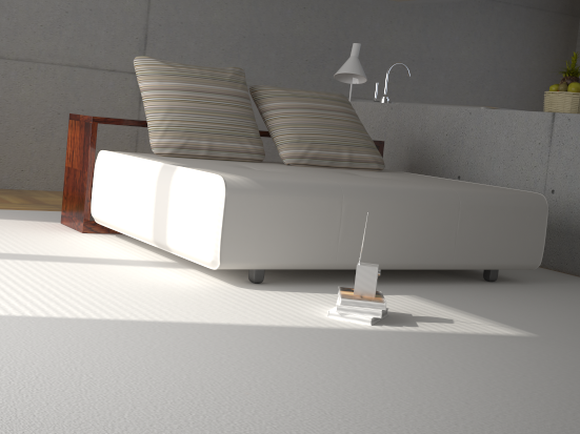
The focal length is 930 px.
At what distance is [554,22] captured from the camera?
10.9 metres

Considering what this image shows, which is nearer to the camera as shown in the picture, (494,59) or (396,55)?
(396,55)

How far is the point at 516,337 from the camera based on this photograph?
13.0 feet

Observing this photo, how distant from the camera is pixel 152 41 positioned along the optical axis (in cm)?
823

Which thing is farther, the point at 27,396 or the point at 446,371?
the point at 446,371

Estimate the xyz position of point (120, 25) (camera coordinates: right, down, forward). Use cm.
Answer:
(-149, -168, 804)

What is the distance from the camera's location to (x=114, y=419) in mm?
2373

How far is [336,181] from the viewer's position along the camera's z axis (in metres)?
4.75

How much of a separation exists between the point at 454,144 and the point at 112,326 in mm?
4161

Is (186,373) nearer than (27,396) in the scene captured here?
No

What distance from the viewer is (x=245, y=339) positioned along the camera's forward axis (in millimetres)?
3381

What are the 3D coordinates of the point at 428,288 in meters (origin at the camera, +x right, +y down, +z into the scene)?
(0.72, 0.37, 4.95)

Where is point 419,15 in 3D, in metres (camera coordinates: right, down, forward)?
(1.35, -2.12, 9.85)

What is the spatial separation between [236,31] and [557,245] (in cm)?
386

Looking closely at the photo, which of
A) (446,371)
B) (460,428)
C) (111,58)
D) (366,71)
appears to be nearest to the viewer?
(460,428)

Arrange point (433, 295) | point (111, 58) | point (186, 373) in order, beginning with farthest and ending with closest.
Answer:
point (111, 58) → point (433, 295) → point (186, 373)

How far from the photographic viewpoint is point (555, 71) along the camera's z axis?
436 inches

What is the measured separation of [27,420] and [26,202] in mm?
4833

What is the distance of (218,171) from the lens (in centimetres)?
457

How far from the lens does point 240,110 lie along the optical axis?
582 cm

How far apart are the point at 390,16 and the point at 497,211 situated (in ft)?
16.0

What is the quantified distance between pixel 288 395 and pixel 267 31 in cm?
653

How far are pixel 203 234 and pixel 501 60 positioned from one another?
7.04 metres
